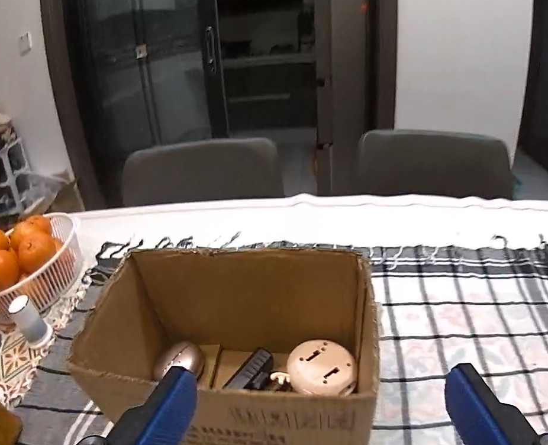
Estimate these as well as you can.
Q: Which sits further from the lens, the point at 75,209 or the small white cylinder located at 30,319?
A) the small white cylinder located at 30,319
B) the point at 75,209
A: B
